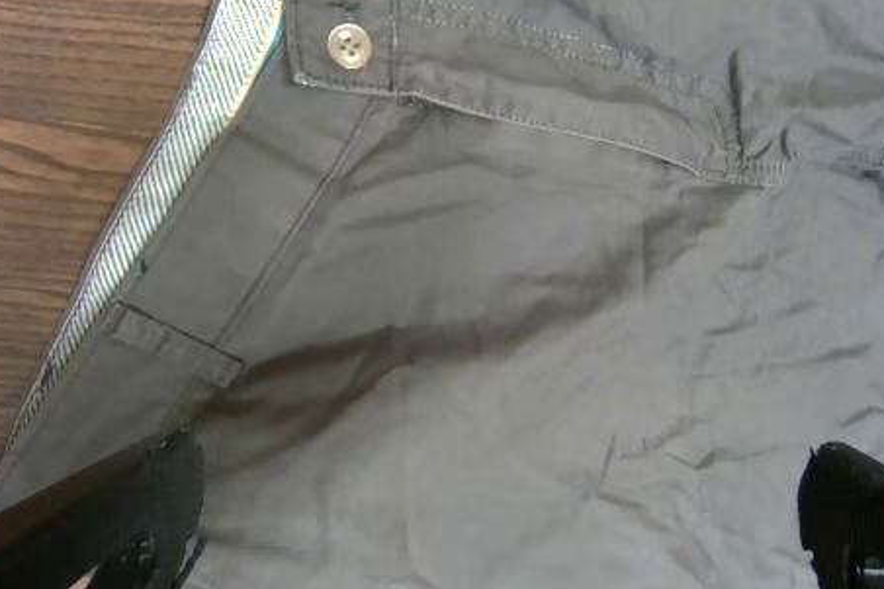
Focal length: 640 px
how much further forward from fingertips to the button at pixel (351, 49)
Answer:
Something like 16.6 centimeters.
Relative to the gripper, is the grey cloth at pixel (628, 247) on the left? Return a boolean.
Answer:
false
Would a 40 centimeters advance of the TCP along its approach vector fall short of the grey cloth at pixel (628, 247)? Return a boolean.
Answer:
false
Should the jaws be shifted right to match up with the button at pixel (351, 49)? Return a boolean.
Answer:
false
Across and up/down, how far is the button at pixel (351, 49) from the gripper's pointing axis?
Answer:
The alignment correction needed for the button at pixel (351, 49) in gripper coordinates is 5.6 centimeters to the left and 3.3 centimeters up.
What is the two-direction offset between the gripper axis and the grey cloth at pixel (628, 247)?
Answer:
It's 5.3 centimeters to the right and 5.2 centimeters down in the gripper's frame.
